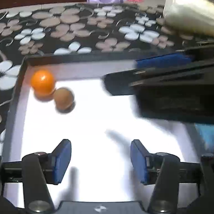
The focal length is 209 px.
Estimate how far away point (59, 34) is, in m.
0.371
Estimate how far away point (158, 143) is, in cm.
21.4
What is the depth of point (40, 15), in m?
0.429
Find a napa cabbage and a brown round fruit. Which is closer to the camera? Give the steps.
Napa cabbage: pixel (202, 17), depth ≈ 36.9 cm
Brown round fruit: pixel (63, 97), depth ≈ 23.0 cm
Depths: 23.0 < 36.9
Answer: brown round fruit
